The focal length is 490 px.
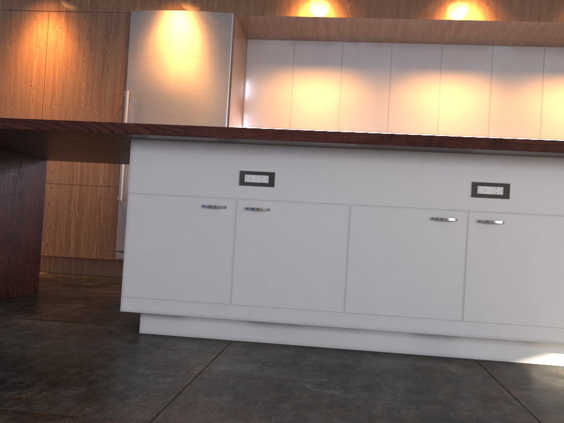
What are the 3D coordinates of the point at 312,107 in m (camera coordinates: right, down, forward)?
(0.10, -1.15, 4.89)

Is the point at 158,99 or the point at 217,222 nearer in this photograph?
the point at 217,222

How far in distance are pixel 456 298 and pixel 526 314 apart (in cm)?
30

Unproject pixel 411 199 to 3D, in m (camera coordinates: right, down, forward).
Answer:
(0.48, -0.10, 2.16)

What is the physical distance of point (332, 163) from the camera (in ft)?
7.20

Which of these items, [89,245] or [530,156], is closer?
[530,156]

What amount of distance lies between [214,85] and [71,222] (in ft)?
5.98

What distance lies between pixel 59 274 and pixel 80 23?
7.64 ft

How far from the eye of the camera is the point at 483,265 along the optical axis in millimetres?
2132

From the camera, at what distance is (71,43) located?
453 cm

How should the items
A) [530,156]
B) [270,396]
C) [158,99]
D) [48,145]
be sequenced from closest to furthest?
[270,396] → [530,156] → [48,145] → [158,99]

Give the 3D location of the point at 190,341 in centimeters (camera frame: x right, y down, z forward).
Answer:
(-51, 54, 221)

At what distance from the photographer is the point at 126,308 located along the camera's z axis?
226 cm

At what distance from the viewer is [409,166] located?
2.17 m

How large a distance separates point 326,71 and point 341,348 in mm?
3372

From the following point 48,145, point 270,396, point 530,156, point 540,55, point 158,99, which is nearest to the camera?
point 270,396

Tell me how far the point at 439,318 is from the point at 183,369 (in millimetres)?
1105

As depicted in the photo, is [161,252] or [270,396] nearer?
[270,396]

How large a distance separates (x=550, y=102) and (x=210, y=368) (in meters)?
4.32

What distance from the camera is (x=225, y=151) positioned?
2236 mm

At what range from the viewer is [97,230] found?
4.47 metres

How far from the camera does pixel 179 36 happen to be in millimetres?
4375

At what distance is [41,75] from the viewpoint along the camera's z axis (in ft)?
14.9
